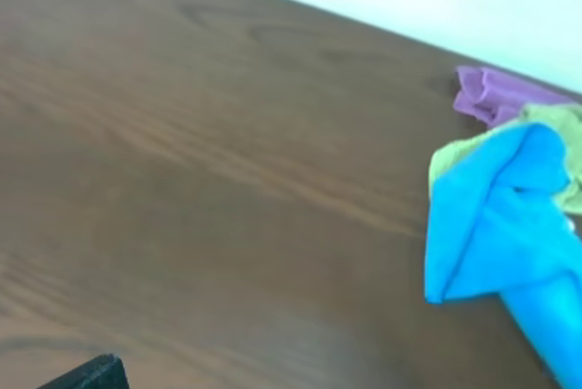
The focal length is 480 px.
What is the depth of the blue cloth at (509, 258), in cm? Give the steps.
Physical size ~ 21.8 cm
Opposite edges: (469, 155), (560, 385)
Size in pixels = sqrt((560 - 469)**2 + (385 - 155)**2) = 247 px
Depth = focal length * physical size / size in pixels = 480 * 21.8 / 247 = 42.4 cm
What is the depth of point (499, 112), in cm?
54.0
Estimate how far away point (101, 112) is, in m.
0.473
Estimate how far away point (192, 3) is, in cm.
61.9
